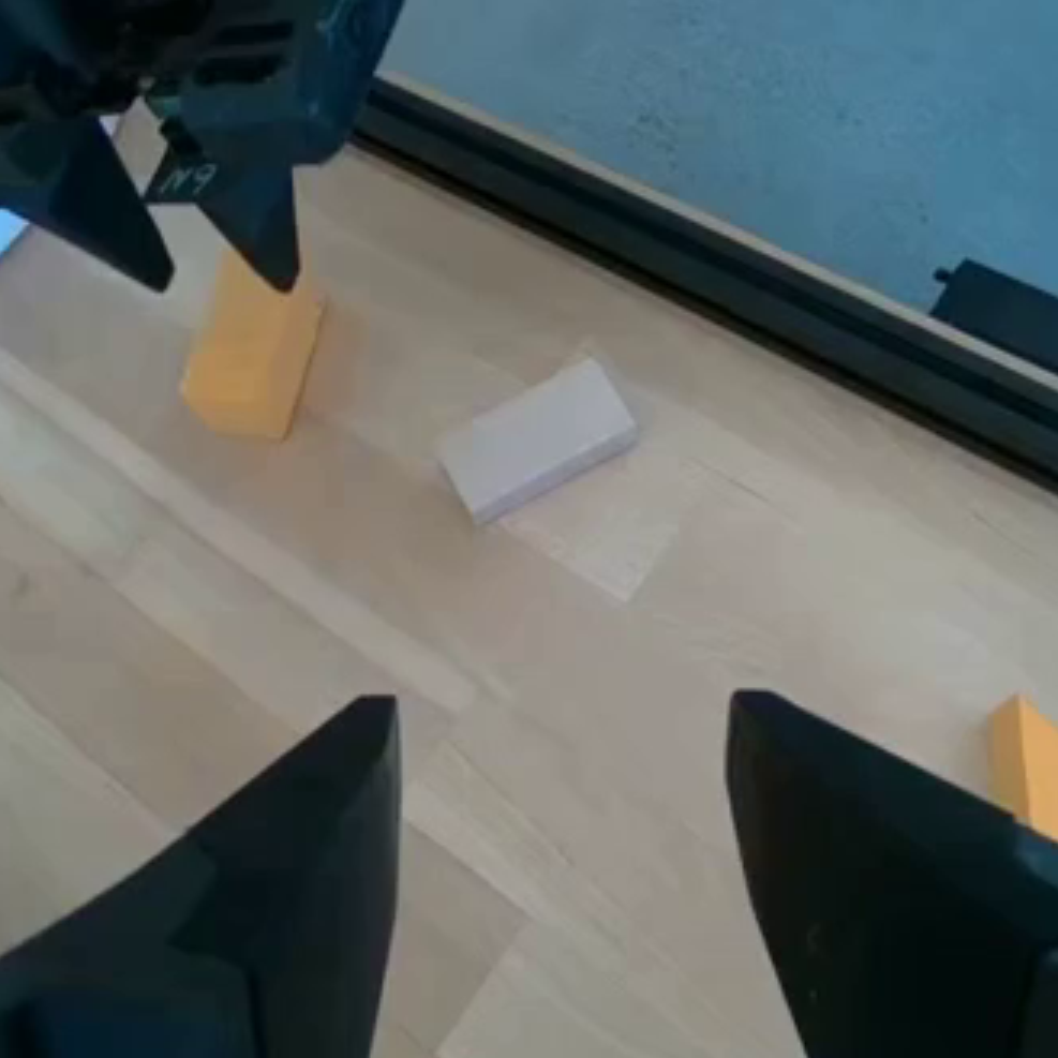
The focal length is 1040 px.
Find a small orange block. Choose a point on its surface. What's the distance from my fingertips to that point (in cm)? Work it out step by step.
Where the fingertips would meet: pixel (568, 748), depth ≈ 10.9 cm
Small orange block: pixel (255, 345), depth ≈ 35.6 cm
Ahead = object depth - fingertip depth = 35.6 - 10.9 = 24.7 cm
Right of the fingertips ≈ -8.4 cm
Down from the fingertips ≈ -9.7 cm
Total distance = √(ahead² + right² + down²) = √(24.7² + (-8.4)² + (-9.7)²) = 27.8 cm
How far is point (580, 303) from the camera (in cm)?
36.9
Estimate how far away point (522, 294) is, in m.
0.374
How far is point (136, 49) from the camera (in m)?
0.253
